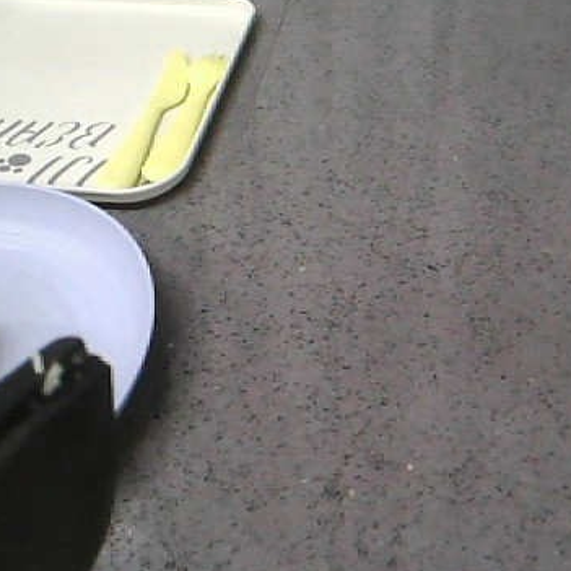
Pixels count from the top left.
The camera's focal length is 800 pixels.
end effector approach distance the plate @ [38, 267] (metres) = 0.263
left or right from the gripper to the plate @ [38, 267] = left
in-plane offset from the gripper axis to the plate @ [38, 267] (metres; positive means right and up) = [-0.163, -0.118]
